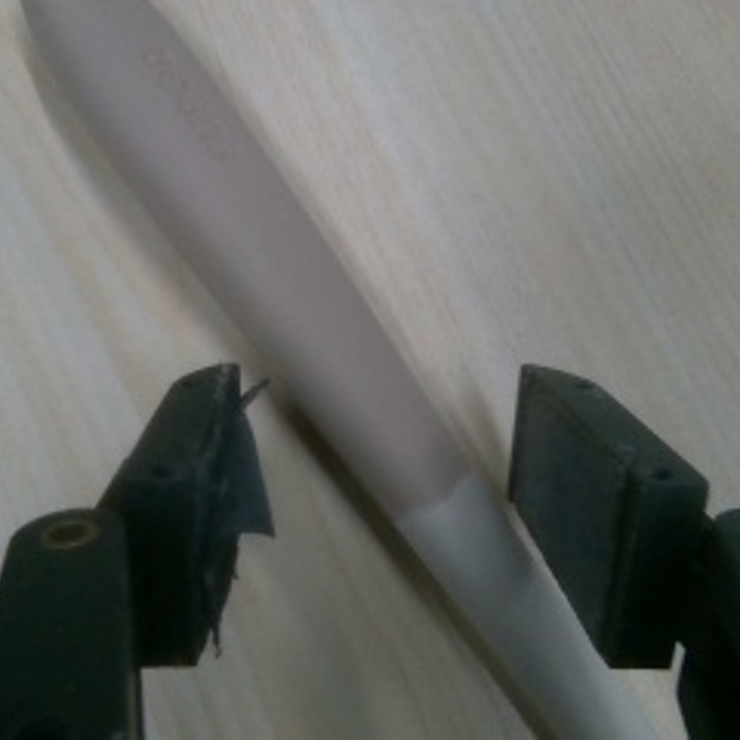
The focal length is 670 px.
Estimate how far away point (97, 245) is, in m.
0.120
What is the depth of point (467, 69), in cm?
12.8
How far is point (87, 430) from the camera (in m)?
0.115
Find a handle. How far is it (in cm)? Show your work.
Pixel: (282, 279)
Endpoints: (298, 399), (388, 334)
Size in pixels = sqrt((388 - 298)^2 + (399 - 334)^2) = 111 px
True size: about 1.8 cm
Depth = focal length * true size / size in pixels = 670 * 1.8 / 111 = 10.9 cm
